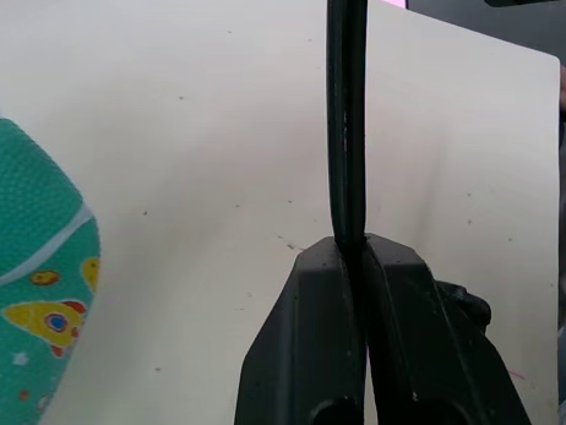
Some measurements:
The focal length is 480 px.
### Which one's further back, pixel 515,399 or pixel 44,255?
Pixel 44,255.

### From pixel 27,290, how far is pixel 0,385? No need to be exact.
Approximately 1 inch.

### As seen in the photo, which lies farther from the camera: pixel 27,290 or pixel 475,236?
Pixel 475,236.

